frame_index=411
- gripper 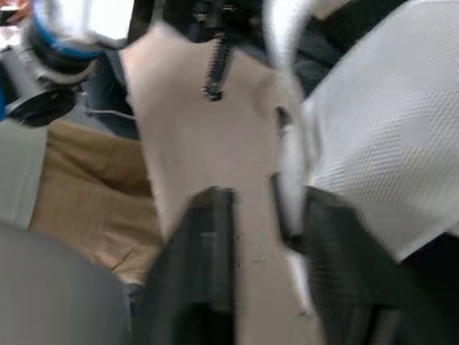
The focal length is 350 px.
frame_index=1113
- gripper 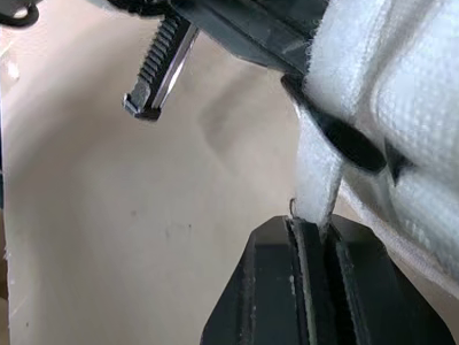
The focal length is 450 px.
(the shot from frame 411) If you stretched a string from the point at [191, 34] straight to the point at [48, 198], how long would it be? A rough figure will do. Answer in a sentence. The real-world distance between the point at [191, 34] and the point at [48, 198] is approximately 573 mm.
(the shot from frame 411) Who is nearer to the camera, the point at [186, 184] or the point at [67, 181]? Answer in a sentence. The point at [186, 184] and the point at [67, 181] differ in depth, and the closer of them is the point at [186, 184].
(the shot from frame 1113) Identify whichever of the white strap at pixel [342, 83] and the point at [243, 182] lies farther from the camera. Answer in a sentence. Of the white strap at pixel [342, 83] and the point at [243, 182], the more remote from the camera is the point at [243, 182].
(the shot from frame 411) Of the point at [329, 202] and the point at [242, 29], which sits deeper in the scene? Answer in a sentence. Checking the point at [329, 202] against the point at [242, 29], the farther from the camera turns out to be the point at [242, 29].
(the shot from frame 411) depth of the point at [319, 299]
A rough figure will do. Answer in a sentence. The camera depth at the point at [319, 299] is 75 mm.
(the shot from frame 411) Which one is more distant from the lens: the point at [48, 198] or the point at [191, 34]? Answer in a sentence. Depth comparison of the point at [48, 198] and the point at [191, 34]: the farther is the point at [48, 198].
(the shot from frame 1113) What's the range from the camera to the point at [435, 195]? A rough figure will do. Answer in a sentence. Judging by eye, the point at [435, 195] is 63 mm from the camera.
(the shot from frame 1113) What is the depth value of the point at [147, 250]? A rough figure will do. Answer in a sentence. The estimated depth of the point at [147, 250] from the camera is 191 mm.
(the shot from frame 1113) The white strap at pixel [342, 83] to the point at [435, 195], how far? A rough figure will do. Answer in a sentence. Measured point to point, the white strap at pixel [342, 83] and the point at [435, 195] are 23 mm apart.
